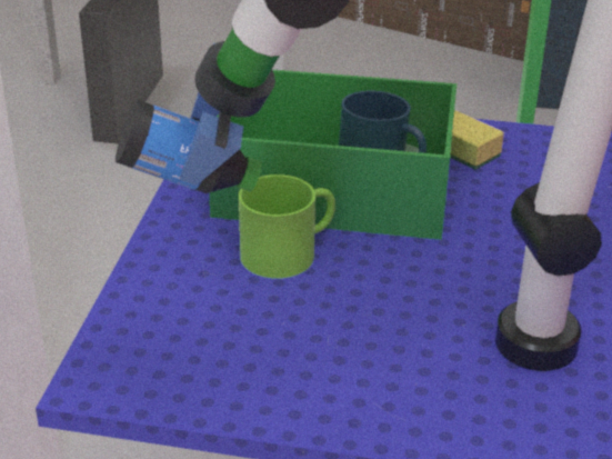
### Give me the range from the camera to pixel 491,255.
1.39 meters

### Give the depth of the sponge seen at 474,141 relative to the camera.
1.54 meters

### closer to camera: pixel 454,159 or the mug seen at 280,235?
the mug seen at 280,235

### Taking depth into account, what's the distance between the sponge seen at 474,141 and the mug seen at 280,235?
0.37 meters

